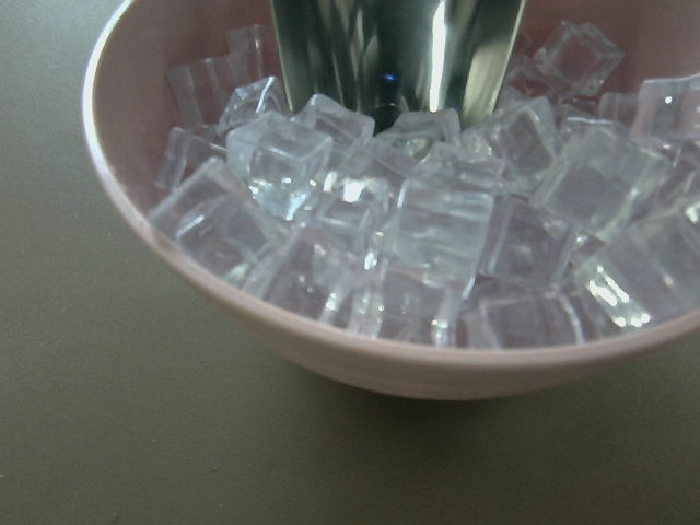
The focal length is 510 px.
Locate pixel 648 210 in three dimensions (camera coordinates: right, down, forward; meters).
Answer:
(0.076, -0.014, 0.130)

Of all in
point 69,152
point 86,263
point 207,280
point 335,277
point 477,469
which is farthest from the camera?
point 69,152

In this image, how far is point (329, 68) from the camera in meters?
0.19

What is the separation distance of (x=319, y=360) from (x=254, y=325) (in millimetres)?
17

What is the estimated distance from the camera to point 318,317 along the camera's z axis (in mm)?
122

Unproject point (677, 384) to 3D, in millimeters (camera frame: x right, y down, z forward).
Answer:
(130, 47, 201)

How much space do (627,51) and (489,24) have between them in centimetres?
6.6

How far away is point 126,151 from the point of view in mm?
137

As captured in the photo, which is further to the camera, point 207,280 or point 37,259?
point 37,259

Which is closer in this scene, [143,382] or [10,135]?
[143,382]

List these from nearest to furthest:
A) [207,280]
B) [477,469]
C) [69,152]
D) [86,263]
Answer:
[207,280]
[477,469]
[86,263]
[69,152]

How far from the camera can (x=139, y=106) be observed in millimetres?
152

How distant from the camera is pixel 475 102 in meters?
0.19

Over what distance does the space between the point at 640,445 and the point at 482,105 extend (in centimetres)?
14.1

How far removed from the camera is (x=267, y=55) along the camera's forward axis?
0.641 ft

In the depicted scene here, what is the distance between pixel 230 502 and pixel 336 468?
0.129ft

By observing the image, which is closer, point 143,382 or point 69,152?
point 143,382

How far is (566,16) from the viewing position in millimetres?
207

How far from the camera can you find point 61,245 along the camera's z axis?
0.756ft

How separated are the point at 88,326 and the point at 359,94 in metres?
0.15

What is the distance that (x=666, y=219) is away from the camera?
12.1cm

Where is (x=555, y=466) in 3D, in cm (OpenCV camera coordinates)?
(7.5, 7.4, 18.7)

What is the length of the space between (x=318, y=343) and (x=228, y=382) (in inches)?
4.88
